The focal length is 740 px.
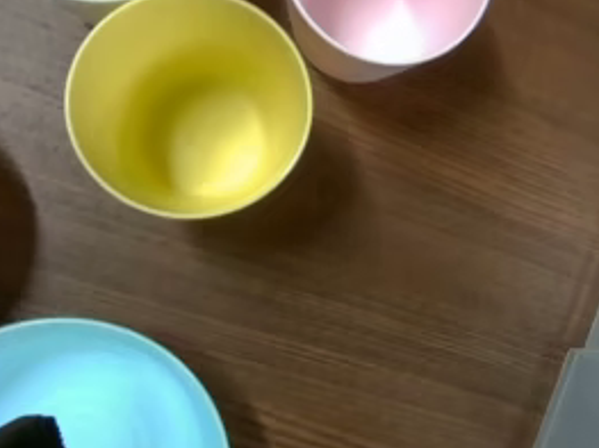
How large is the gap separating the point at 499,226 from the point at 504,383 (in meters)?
0.073

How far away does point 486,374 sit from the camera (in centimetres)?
33.5

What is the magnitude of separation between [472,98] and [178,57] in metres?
0.133

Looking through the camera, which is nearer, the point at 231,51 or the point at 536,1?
the point at 231,51

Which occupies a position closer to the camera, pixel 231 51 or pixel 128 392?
pixel 231 51

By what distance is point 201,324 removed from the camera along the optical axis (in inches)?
12.91

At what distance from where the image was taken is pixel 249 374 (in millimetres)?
329

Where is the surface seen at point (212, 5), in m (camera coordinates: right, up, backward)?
(-0.028, 0.073, -0.253)

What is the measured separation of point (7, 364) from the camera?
0.998 ft

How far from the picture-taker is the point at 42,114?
326mm

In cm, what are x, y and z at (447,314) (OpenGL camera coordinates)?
(6.8, -4.2, -33.5)

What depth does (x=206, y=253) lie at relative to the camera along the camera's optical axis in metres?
0.328

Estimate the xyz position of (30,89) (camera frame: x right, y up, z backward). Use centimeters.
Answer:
(-10.9, 5.6, -32.6)

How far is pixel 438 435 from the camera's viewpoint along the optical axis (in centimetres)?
33.3

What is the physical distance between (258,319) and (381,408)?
6.8 centimetres

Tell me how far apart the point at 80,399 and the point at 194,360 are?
1.83 inches

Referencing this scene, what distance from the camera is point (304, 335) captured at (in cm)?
33.0

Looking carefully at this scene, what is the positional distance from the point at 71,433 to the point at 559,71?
0.268 m

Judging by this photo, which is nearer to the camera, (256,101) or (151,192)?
(151,192)

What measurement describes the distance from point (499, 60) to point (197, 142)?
14.5 cm

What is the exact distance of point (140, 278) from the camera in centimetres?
32.7
